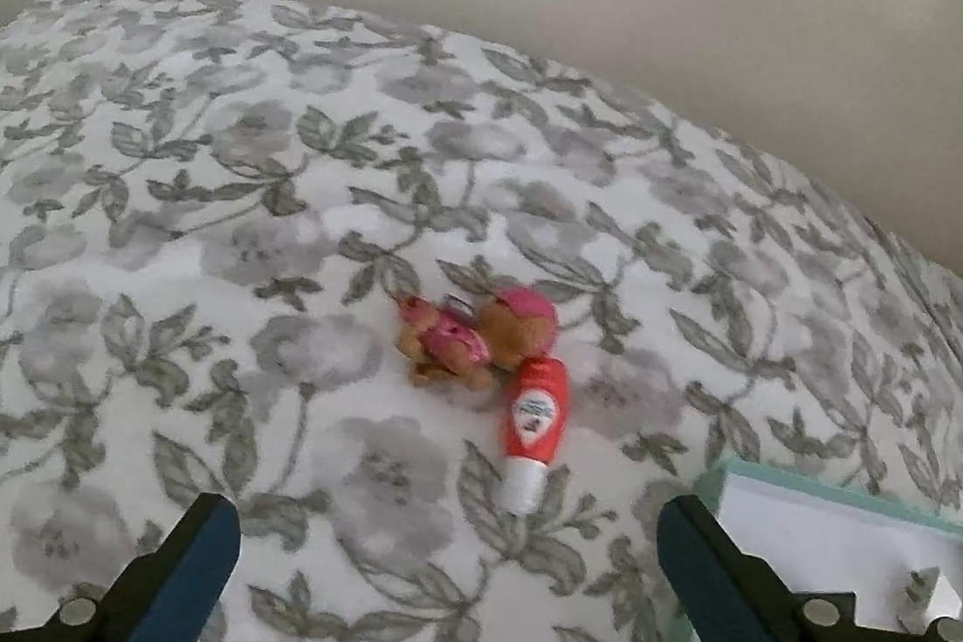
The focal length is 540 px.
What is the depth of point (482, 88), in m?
0.38
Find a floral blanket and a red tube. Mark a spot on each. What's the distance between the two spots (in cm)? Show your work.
Floral blanket: at (105, 285), depth ≈ 26.7 cm
Red tube: at (536, 415), depth ≈ 24.4 cm
Gap across the image ≈ 25.0 cm
Depth gap = 26.7 − 24.4 = 2.3 cm
Distance = √(gap across the image² + depth gap²) = √(25.0² + 2.3²) = 25.1 cm
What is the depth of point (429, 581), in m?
0.22
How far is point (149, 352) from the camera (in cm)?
25.5
